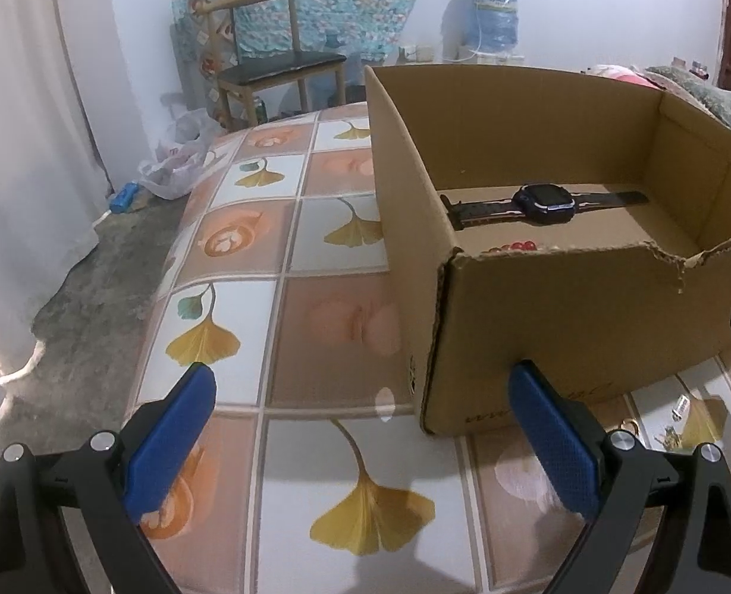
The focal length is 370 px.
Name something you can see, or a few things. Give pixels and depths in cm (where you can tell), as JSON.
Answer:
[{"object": "wooden chair", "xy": [264, 53]}, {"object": "water bottle", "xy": [493, 15]}, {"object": "dark blue watch", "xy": [547, 201], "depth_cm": 25.9}]

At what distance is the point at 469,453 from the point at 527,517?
1.67 inches

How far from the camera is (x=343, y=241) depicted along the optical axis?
260 millimetres

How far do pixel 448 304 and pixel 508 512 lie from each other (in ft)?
0.36

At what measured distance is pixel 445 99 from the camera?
0.25m

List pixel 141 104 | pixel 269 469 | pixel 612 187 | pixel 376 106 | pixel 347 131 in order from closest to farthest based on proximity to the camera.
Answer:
1. pixel 269 469
2. pixel 376 106
3. pixel 612 187
4. pixel 347 131
5. pixel 141 104

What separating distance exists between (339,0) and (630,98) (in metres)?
1.61

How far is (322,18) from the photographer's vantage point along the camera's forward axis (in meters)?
1.33

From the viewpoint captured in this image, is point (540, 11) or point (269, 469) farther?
point (540, 11)

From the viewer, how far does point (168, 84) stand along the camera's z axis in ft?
4.22

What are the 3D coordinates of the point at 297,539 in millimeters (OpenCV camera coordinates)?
(-28, 104, 129)

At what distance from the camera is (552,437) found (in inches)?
3.19

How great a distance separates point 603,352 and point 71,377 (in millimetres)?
1043

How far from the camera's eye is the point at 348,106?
0.49 meters

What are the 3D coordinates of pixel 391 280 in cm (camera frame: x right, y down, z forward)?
(1.6, -1.0, 22.2)

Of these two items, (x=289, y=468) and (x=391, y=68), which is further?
(x=391, y=68)

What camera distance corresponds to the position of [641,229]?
24.9 centimetres

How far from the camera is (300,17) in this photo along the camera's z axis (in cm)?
131.5
